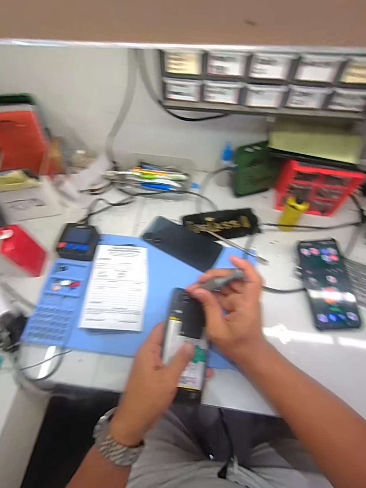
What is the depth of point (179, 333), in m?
0.389
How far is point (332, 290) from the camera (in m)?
0.453
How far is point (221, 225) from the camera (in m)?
0.533
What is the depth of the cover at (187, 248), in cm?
51.7
